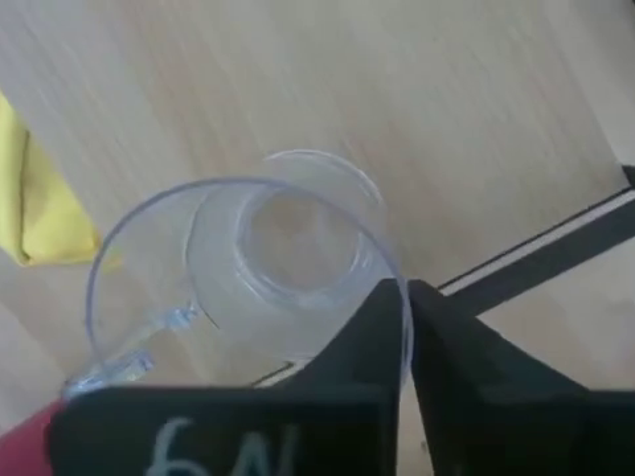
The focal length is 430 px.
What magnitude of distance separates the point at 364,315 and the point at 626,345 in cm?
32.2

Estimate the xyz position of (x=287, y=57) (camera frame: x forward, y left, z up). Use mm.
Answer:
(163, 11, 68)

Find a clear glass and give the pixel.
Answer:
[245, 284]

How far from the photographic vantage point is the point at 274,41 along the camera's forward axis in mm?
163

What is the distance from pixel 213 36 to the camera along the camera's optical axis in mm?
167

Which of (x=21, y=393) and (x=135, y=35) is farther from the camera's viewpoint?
(x=21, y=393)

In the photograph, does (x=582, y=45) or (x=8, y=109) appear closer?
(x=582, y=45)

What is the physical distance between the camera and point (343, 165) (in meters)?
0.169

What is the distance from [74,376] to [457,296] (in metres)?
0.392

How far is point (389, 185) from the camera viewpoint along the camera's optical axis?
0.166 m

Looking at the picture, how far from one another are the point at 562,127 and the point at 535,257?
57 millimetres

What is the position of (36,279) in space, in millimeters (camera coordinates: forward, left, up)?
(387, 239, -36)

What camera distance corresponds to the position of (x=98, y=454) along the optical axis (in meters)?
0.038

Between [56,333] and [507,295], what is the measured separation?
399mm

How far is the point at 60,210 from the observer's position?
348mm

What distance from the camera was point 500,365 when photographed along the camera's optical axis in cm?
6.2

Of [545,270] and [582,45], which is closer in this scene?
[545,270]

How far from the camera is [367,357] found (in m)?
0.067
